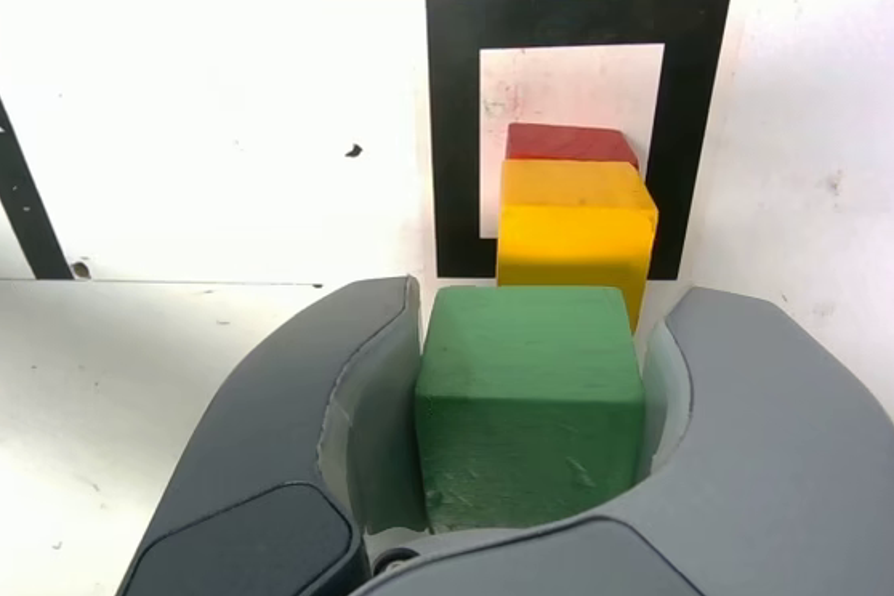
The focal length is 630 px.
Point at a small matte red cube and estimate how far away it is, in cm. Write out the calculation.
Position in the image: (529, 141)
Opposite edges: (508, 140), (630, 149)
Size in the image = √((630 - 508)² + (149 - 140)²) = 122 px
Physical size ≈ 4.0 cm
Depth = focal length × physical size / size in the image = 630 × 4.0 / 122 = 20.7 cm
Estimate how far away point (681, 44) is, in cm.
20.6
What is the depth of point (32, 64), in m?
0.236
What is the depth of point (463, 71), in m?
0.220
